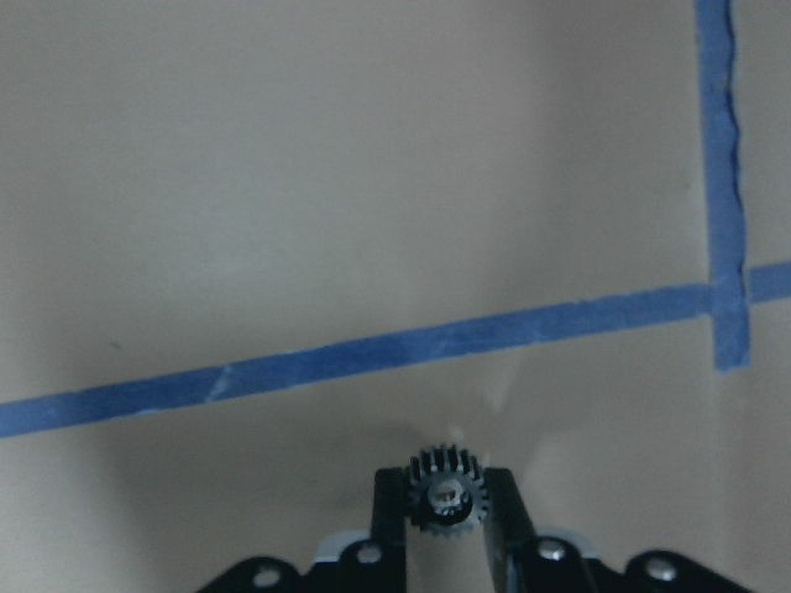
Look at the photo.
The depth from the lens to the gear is 14.0 centimeters.
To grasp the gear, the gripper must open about 1.9 centimeters.
